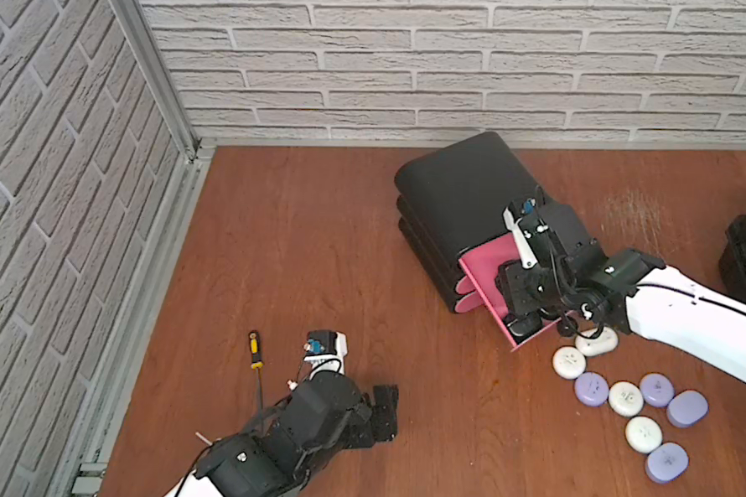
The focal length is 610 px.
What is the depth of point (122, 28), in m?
1.016
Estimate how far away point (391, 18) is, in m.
1.044
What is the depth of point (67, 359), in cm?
88.2
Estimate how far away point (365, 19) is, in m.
1.046
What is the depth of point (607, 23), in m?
1.057
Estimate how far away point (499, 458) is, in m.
0.852
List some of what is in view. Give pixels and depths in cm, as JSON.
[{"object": "white earphone case", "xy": [643, 434], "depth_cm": 85.3}, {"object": "purple earphone case", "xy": [666, 461], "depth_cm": 82.6}]
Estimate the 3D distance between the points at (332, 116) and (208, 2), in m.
0.306
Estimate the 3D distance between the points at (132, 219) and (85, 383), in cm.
28.6
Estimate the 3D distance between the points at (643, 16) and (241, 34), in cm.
70.0
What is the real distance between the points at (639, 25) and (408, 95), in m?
0.441
